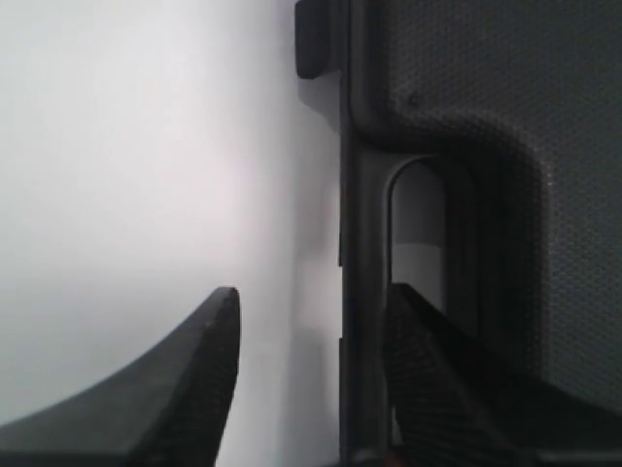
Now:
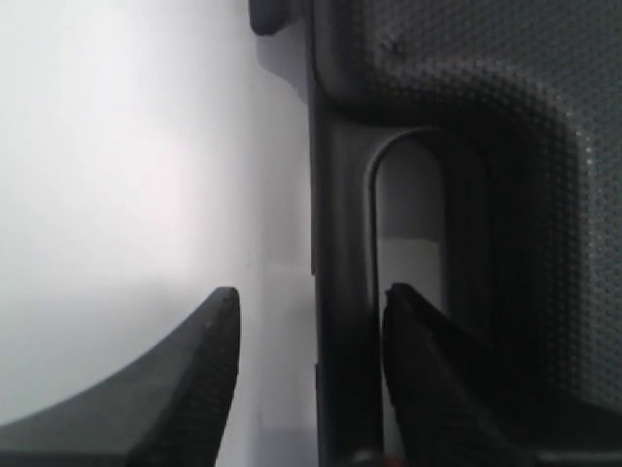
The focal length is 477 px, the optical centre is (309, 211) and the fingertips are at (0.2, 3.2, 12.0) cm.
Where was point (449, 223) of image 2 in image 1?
[450, 231]
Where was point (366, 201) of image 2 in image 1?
[384, 212]
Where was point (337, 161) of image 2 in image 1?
[363, 177]
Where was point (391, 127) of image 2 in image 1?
[405, 154]
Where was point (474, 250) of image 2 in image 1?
[468, 252]
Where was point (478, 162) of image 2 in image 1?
[472, 183]
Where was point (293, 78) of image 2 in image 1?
[327, 113]
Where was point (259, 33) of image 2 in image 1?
[302, 77]
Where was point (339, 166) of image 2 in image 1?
[364, 182]
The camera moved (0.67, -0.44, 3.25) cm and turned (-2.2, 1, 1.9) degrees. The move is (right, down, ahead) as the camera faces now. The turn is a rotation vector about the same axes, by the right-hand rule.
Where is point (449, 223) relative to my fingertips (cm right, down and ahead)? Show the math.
Same point in image 1: (450, 231)
Lens distortion: small
Without the rotation = (450, 231) rotated by (2.2, -1, -1.9) degrees = (441, 208)
Parallax in y = 208 − 223 = -15 px
Pixels from centre = 208 − 211 = -3 px
Depth = (focal length × move down − pixels from centre × move ahead) / parallax = (477 × (-0.44) − (-3) × 3.25) / (-15) = (-209.88 − (-9.75)) / (-15) = -200.13 / (-15) = 13.3 cm
Right of the camera = (x − centre x) × depth / focal length = (449 − 309) × 13.3 / 477 = 3.9 cm
Down from the camera = (y − centre y) × depth / focal length = (223 − 211) × 13.3 / 477 = 0.3 cm
From the fingertips = (right, down, depth) − fingertips = (3.9, 0.3, 13.3) − (0.2, 3.2, 12.0) = (3.7, -2.9, 1.3) cm
Between the fingers? no
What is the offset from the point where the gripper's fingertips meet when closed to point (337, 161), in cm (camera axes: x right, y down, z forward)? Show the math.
Same point in image 1: (363, 177)
Lens distortion: small, but the parallax is too slight for a reliable depth
Depth by eye ≈ 10.2 cm
Right of the camera = (x − centre x) × depth / focal length = (337 − 309) × 10.2 / 477 = 0.6 cm
Down from the camera = (y − centre y) × depth / focal length = (161 − 211) × 10.2 / 477 = -1.1 cm
From the fingertips = (right, down, depth) − fingertips = (0.6, -1.1, 10.2) − (0.2, 3.2, 12.0) = (0.4, -4.3, -1.8) cm
Between the fingers? no
